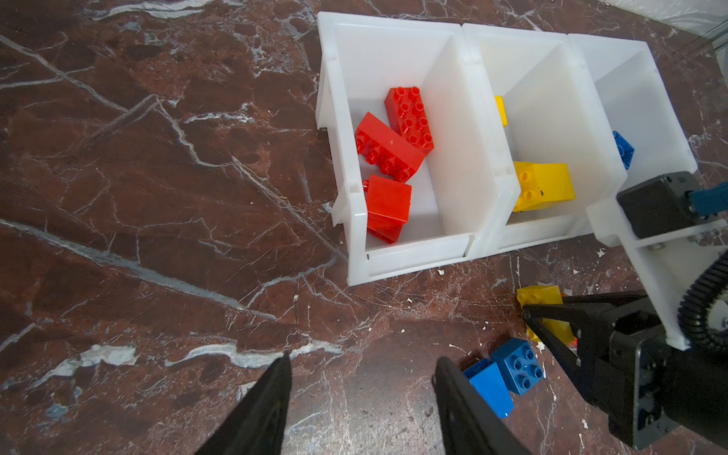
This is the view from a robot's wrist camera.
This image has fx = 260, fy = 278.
Which direction word would mislead someone about where the red lego at pixel [385, 149] is relative to the blue plastic brick at pixel [521, 372], right or left? Format: JSON
=> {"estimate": "right"}
If the photo were flipped horizontally, which side would the blue plastic brick at pixel [521, 372] be on, right or left? Format: JSON
=> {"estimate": "left"}
As the wrist camera sees it, which direction, right or left, brings the gripper toward contact with the small yellow lego at pixel [544, 181]? Format: JSON
=> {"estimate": "right"}
Seen from the wrist camera, if a straight sideways move brings the gripper against the small yellow lego at pixel [544, 181], which side of the small yellow lego at pixel [544, 181], left or right, stays untouched? Format: JSON
=> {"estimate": "right"}
